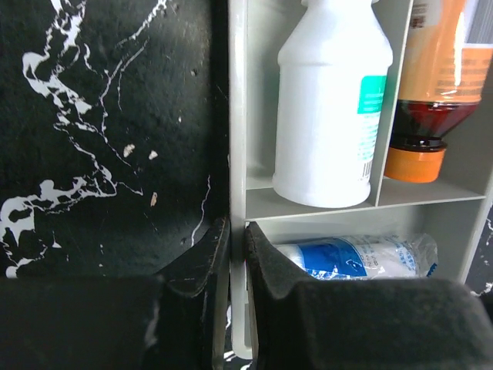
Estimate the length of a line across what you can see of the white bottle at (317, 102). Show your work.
True size: about 4.1 cm
Edge pixels: (278, 101), (381, 105)
Apparent size = sqrt((381 - 278)^2 + (105 - 101)^2) = 103 px
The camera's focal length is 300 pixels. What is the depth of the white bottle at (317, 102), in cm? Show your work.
Distance = focal length * true size / apparent size = 300 * 4.1 / 103 = 11.9 cm
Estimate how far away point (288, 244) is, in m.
0.17
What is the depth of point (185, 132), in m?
0.15
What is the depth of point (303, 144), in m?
0.12
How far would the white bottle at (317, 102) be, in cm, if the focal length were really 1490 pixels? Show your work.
Distance = focal length * true size / apparent size = 1490 * 4.1 / 103 = 59.3 cm
